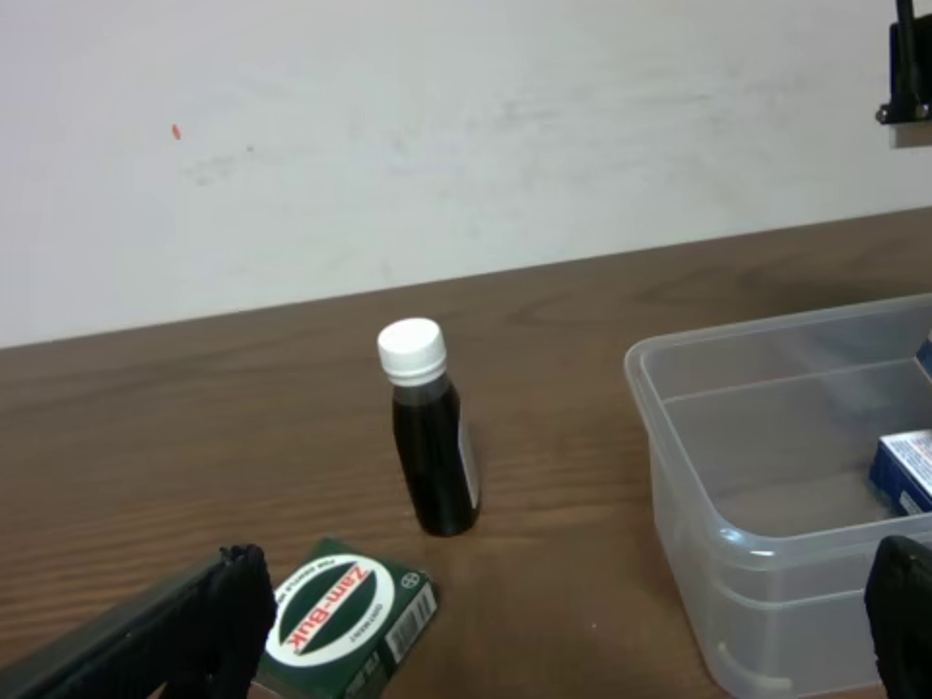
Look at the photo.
Tell me the sideways distance I'd have to cover to line up with the green box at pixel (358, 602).
left 84 millimeters

Is the bottle to the gripper's left or to its right?
left

Is the green box higher or lower than the gripper's aim point in the wrist camera, and by what distance?
down 143 millimeters

How far to go forward till I'm level with the bottle?
181 millimeters

how far forward must the claw go to be level with the green box
123 millimeters

